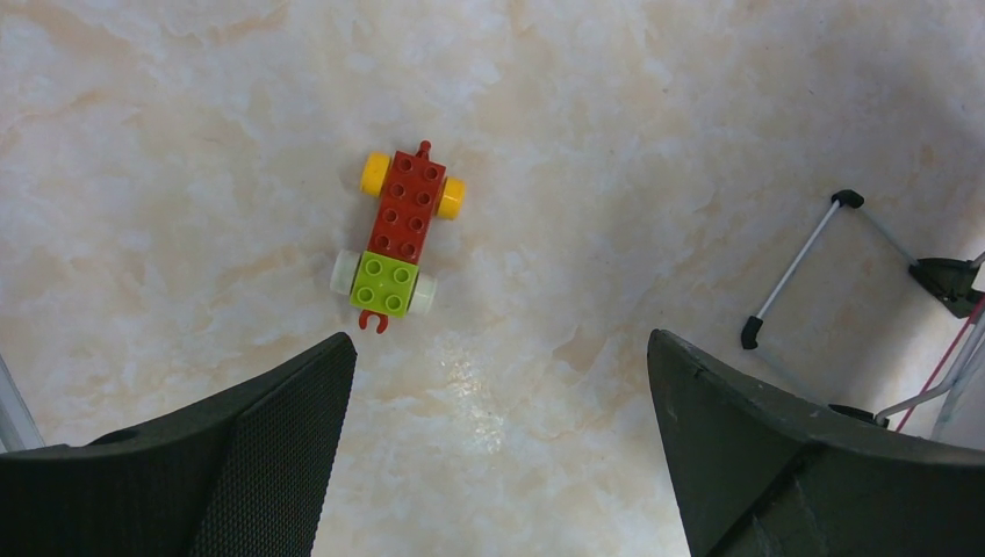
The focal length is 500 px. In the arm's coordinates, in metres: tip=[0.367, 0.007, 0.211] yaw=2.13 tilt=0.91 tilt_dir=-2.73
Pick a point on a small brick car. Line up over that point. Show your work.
Small brick car: at (400, 238)
Going straight down, the gripper lands at: (447, 316)
Offset right in the picture ≈ -0.030 m
Offset up in the picture ≈ 0.047 m
Picture right, in the arm's axes = (cos(yaw), sin(yaw)) = (cos(2.13), sin(2.13)) = (-0.531, 0.848)
Picture up, in the arm's axes = (-sin(yaw), cos(yaw)) = (-0.848, -0.531)
Move = offset right × picture right + offset up × picture up = -0.030 × (-0.531, 0.848) + 0.047 × (-0.848, -0.531) = (-0.024, -0.050) m
Goal = tip + move = (0.367, 0.007) + (-0.024, -0.050) = (0.343, -0.043) m
Length of the move = √((-0.024)² + (-0.050)²) = 0.055 m
Lined up to begin with (within 0.02 m)? 0.055 ≥ 0.02, so no
